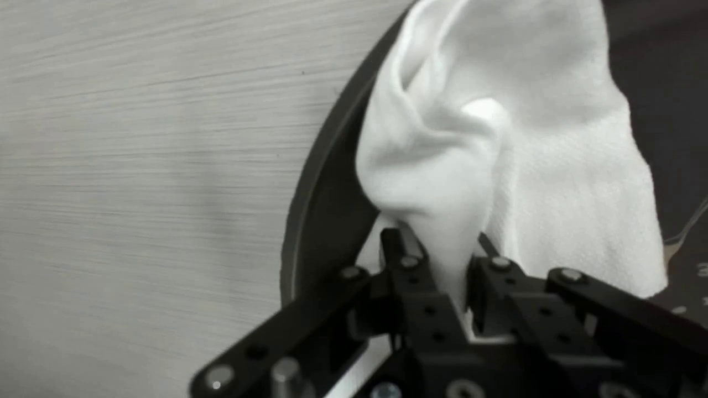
1. What's the as-the-crow-flies distance from the spot at (120,339) to the spot at (669,193) in cm? Number only.
41.0
2. How far off is the spot at (1,172) from whoever took this picture in cm? Number only.
34.2
3. Is the spot at (4,178) less than 14 centimetres away from where the picture was taken?
No.
4. What's the camera depth reading for the spot at (120,339) in cm? Number only.
36.4
5. Q: distance between the spot at (642,303) and the spot at (661,43) in cm? Number only.
8.5
